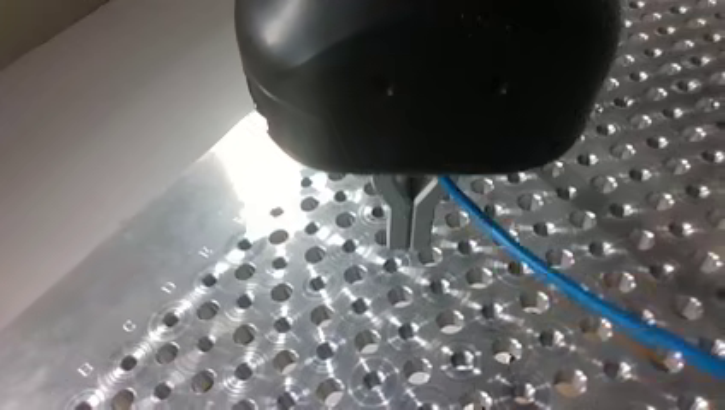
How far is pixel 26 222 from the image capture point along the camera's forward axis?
0.829 feet

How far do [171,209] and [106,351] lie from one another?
70 millimetres

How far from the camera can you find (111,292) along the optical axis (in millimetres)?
211

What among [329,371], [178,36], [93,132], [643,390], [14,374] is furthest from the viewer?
[178,36]

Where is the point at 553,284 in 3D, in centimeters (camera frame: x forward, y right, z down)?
(17.6, 6.2, 2.1)

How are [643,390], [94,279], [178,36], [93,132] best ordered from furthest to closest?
1. [178,36]
2. [93,132]
3. [94,279]
4. [643,390]

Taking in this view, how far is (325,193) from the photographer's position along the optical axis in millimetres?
225

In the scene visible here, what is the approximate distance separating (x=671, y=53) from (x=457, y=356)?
7.12 inches

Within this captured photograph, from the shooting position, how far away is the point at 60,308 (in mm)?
211

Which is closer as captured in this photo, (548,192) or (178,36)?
(548,192)

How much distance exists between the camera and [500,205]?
0.20 meters

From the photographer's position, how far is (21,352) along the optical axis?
0.20m

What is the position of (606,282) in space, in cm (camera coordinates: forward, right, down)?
(17.3, 7.9, 2.0)

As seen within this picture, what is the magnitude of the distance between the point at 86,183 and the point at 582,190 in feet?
0.77

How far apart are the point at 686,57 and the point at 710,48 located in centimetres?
1.3

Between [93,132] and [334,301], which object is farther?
[93,132]

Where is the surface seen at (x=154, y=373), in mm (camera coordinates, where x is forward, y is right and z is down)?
(183, -75, 53)

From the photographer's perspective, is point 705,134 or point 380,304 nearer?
point 380,304

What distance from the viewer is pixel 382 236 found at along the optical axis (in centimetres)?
20.3

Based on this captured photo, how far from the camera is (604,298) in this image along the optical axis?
170 millimetres

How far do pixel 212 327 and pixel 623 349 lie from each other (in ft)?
0.45

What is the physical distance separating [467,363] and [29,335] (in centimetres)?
16.9

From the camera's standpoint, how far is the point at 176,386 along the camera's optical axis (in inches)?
6.97
